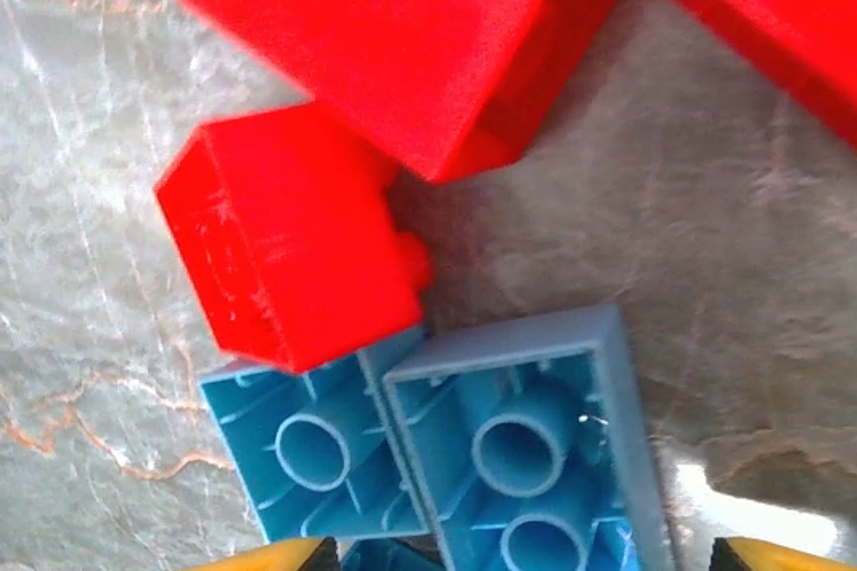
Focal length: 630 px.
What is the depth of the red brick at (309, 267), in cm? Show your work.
Physical size ~ 3.1 cm
Edges: (246, 117), (345, 354)
Apparent size = sqrt((345 - 246)**2 + (354 - 117)**2) = 257 px
Depth = focal length * physical size / apparent size = 630 * 3.1 / 257 = 7.6 cm
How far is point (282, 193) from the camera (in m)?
0.08
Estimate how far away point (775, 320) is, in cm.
9.5
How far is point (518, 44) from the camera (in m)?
0.06
